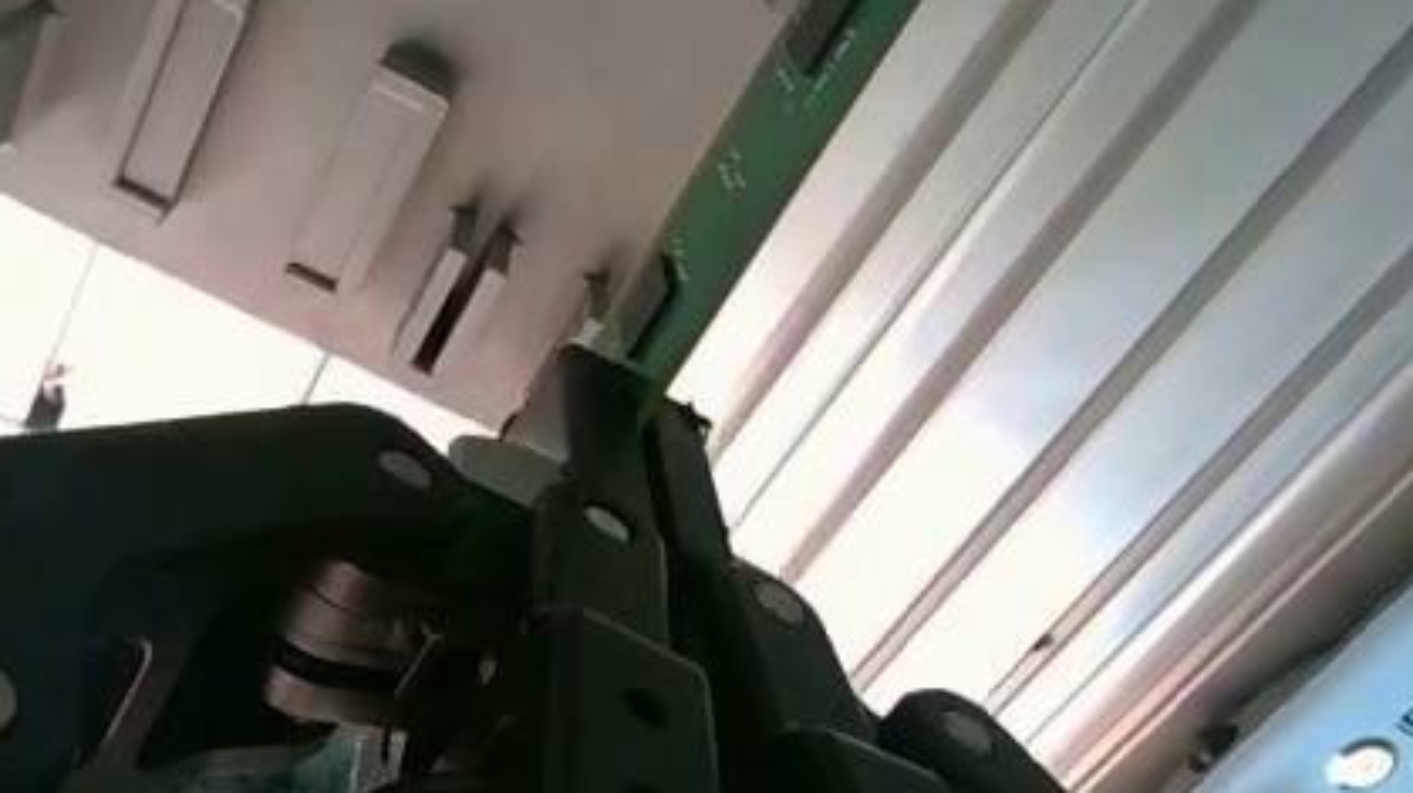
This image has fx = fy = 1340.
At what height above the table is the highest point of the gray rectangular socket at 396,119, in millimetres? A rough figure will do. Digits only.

18

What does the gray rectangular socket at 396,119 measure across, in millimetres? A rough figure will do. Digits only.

19

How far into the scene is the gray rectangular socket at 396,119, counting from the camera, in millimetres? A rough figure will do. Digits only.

296

